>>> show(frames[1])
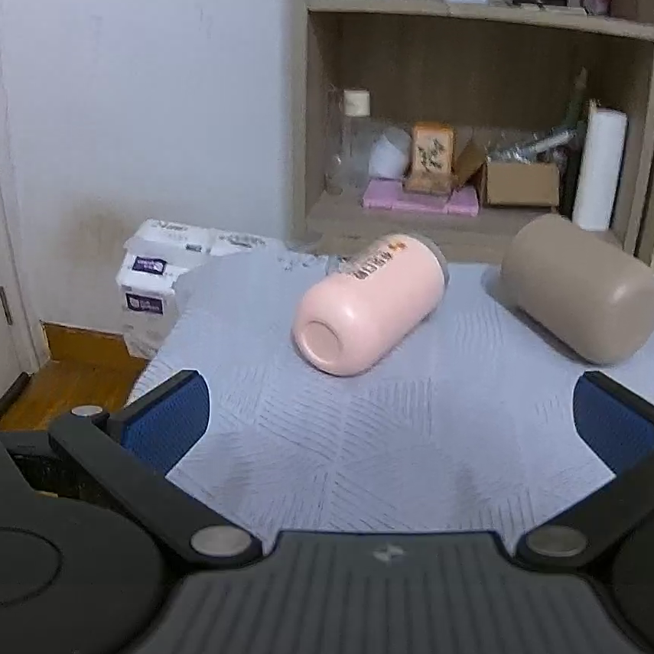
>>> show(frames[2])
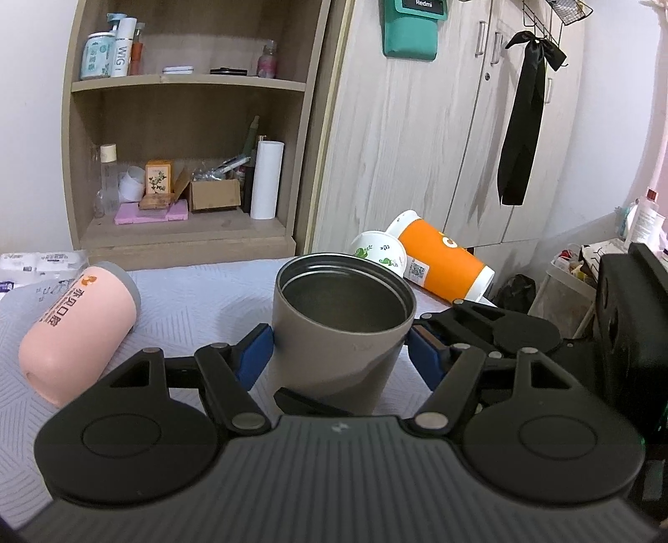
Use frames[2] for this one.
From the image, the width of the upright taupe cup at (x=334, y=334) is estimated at 0.062 m.
